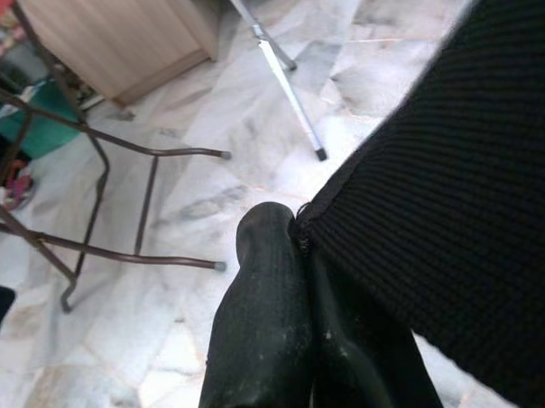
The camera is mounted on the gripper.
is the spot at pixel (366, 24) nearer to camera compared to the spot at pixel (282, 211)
no
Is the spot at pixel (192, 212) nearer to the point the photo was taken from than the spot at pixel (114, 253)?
no
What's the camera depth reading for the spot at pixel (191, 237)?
about 104.4 centimeters
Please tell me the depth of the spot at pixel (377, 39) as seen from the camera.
about 110.8 centimeters
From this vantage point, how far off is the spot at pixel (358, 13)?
about 122.4 centimeters
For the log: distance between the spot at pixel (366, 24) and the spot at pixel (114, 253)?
about 103.2 centimeters
